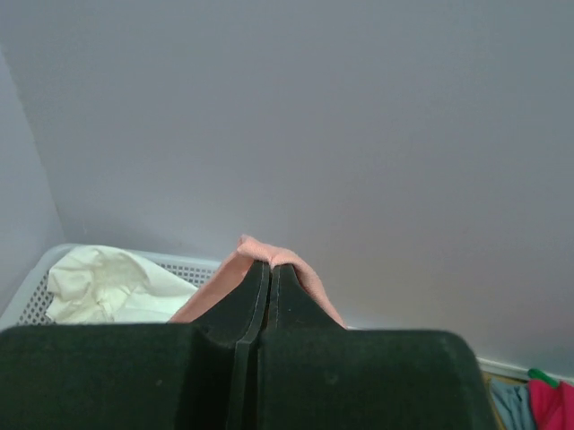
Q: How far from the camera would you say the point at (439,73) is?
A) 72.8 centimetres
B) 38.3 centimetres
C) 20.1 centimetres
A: B
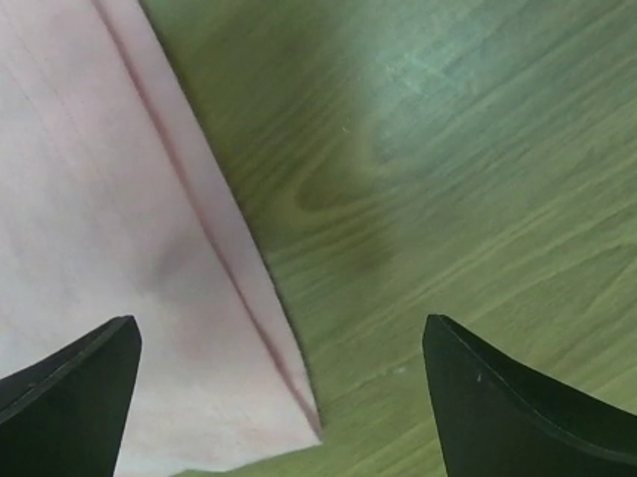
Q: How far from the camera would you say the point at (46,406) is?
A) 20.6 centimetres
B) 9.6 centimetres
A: B
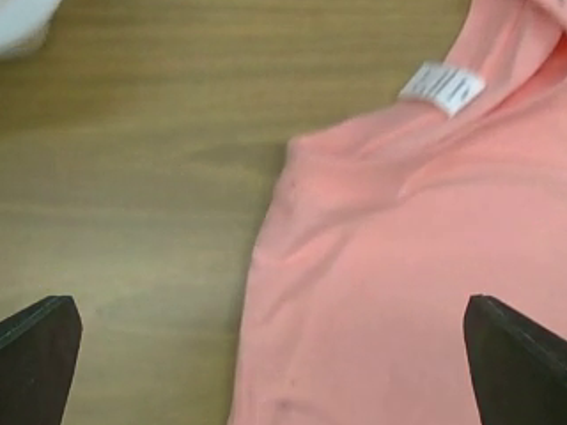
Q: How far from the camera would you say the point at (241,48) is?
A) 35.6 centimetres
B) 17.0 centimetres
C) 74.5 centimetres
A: A
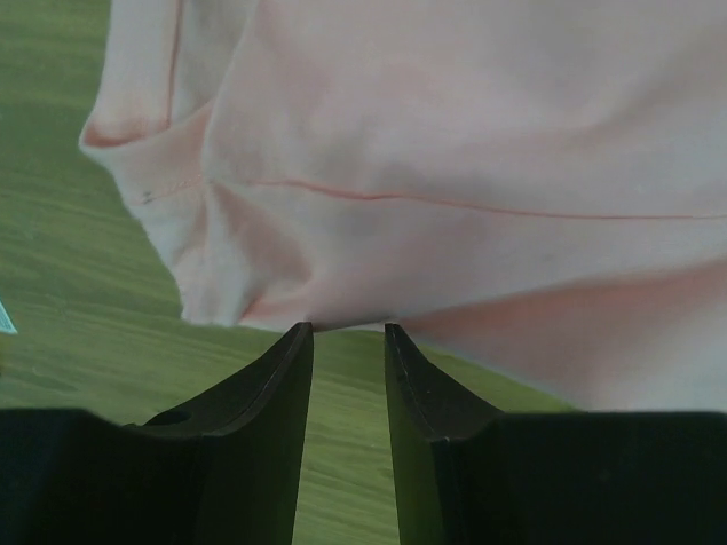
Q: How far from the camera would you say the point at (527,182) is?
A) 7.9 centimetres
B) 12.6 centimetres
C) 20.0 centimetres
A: B
